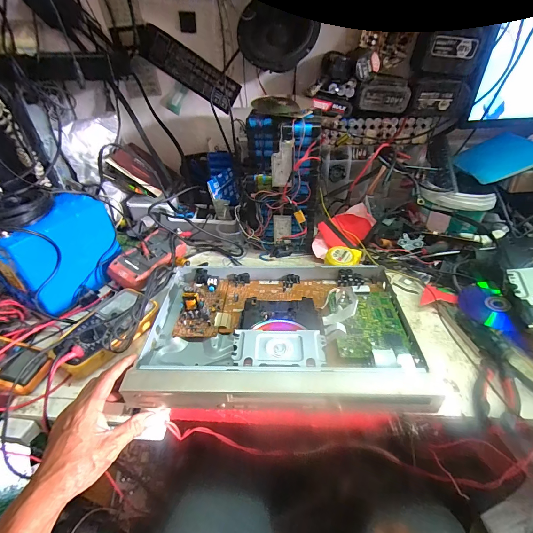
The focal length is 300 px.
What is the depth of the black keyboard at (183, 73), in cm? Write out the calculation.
Edge pixels: (136, 32), (235, 101)
Real size ≈ 27.8 cm
Size in pixels = √((235 − 136)² + (101 − 32)²) = 121 px
Distance = focal length × real size / size in pixels = 300 × 27.8 / 121 = 68.9 cm
